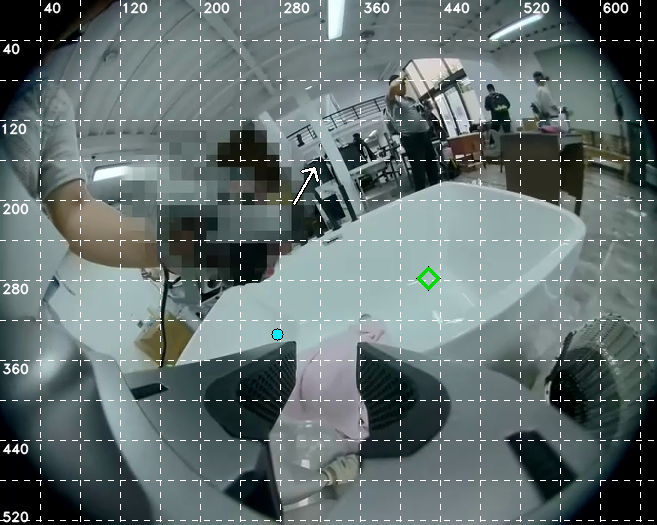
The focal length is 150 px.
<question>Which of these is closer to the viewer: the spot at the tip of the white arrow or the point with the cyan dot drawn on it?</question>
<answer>The point with the cyan dot drawn on it.</answer>
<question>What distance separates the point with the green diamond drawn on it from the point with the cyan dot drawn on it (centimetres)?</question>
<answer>About 97.1 centimetres.</answer>
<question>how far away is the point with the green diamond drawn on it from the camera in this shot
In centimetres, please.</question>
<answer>About 79.6 centimetres.</answer>
